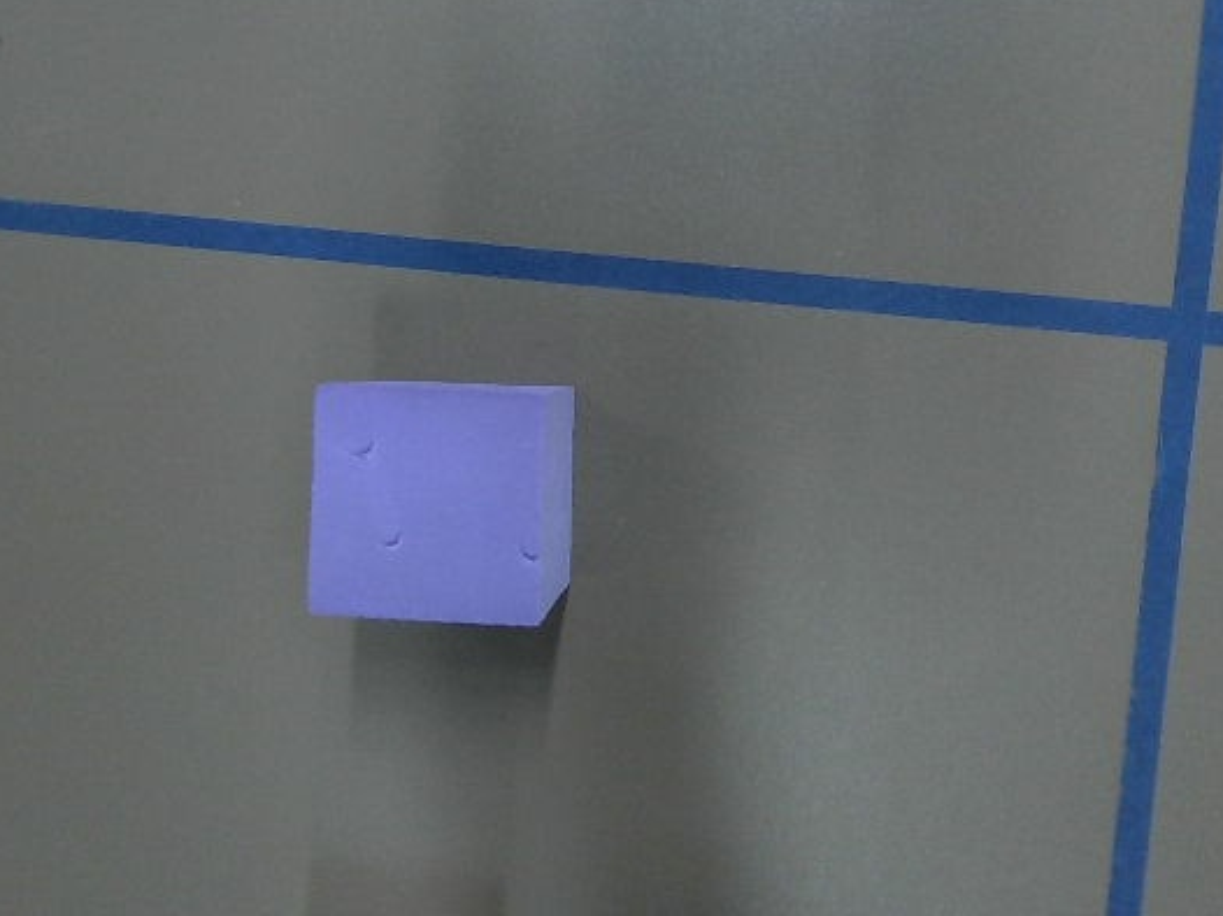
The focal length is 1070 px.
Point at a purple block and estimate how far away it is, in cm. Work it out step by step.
Pixel: (440, 507)
Opposite edges: (437, 620), (445, 385)
Size in pixels = √((445 - 437)² + (620 - 385)²) = 235 px
Real size ≈ 6.1 cm
Distance from the camera = focal length × real size / size in pixels = 1070 × 6.1 / 235 = 27.8 cm
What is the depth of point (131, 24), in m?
0.352
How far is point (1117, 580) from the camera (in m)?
0.323
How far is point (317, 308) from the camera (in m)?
0.346
